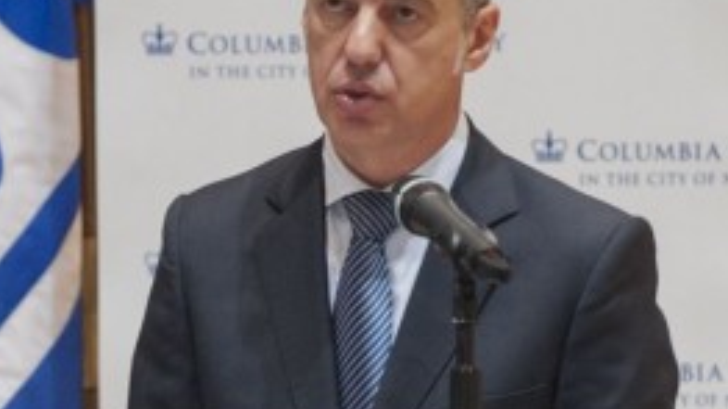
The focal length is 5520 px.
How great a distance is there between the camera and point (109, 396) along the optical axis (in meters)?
12.2

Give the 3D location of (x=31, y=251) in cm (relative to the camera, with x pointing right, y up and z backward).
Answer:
(-74, -11, -1234)

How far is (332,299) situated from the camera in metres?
8.07

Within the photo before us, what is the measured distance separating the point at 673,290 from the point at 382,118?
405 centimetres

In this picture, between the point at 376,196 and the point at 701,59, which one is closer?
the point at 376,196

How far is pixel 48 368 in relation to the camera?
12.4 m

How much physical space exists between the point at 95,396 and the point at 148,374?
18.2 feet

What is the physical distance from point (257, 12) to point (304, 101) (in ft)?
0.74

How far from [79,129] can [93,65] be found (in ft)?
1.65

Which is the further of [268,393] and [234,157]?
[234,157]

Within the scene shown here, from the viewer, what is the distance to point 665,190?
39.9ft

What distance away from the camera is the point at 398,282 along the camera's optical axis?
8.06 m

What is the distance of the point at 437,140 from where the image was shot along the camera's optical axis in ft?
27.4

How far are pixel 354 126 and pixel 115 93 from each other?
400 cm

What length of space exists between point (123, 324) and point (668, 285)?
1.21m

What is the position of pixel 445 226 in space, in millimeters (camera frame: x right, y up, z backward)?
(100, -27, -6710)

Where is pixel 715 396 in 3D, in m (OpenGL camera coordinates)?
(0.77, -0.42, -12.17)

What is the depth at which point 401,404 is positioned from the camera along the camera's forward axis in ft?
25.1

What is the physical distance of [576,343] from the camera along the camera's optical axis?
785cm

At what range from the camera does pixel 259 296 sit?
26.6 ft

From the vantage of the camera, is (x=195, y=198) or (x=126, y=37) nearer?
(x=195, y=198)
